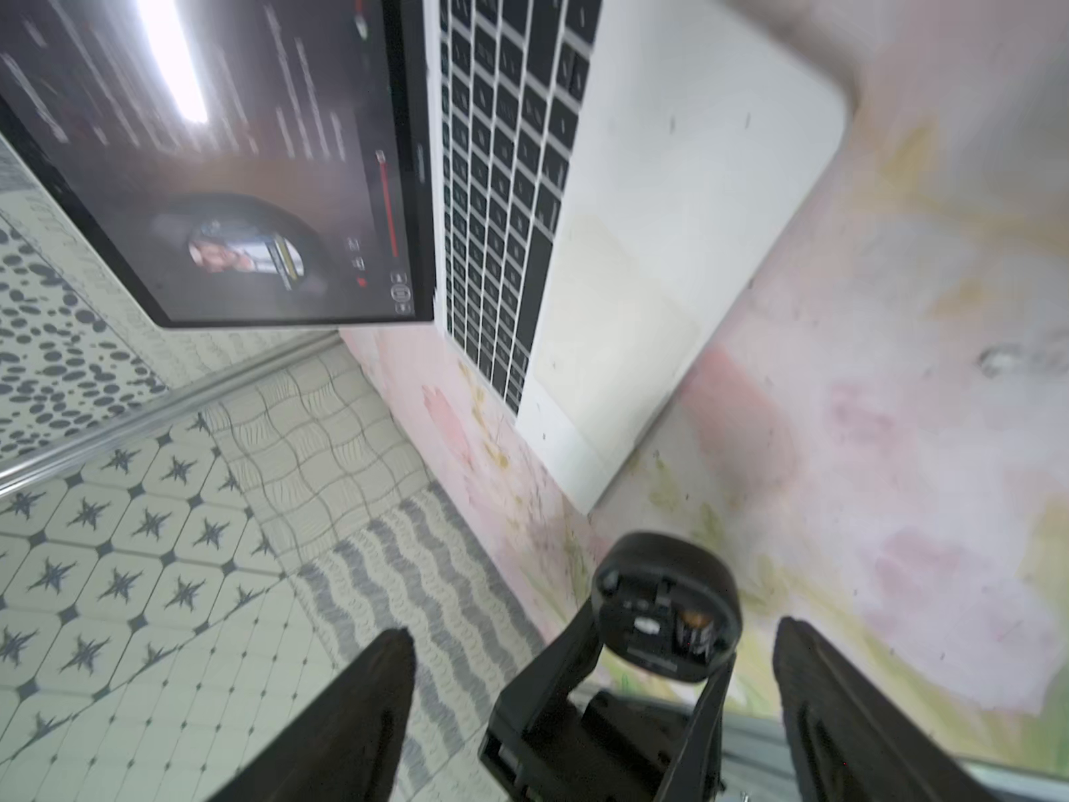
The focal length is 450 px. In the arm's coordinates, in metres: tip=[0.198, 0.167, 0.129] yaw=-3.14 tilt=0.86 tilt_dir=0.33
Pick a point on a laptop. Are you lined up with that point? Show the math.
Laptop: at (536, 174)
Spot straight below the gripper: (851, 385)
Offset right in the picture ≈ -0.158 m
Offset up in the picture ≈ 0.033 m
Picture right, in the arm's axes = (cos(yaw), sin(yaw)) = (cos(-3.14), sin(-3.14)) = (-1.000, -0.002)
Picture up, in the arm's axes = (-sin(yaw), cos(yaw)) = (0.002, -1.000)
Move = offset right × picture right + offset up × picture up = -0.158 × (-1.000, -0.002) + 0.033 × (0.002, -1.000) = (0.158, -0.033) m
Goal = tip + move = (0.198, 0.167) + (0.158, -0.033) = (0.356, 0.134) m
Distance to move = √(0.158² + (-0.033)²) = 0.161 m
Lined up (within 0.02 m)? 0.161 ≥ 0.02, so no
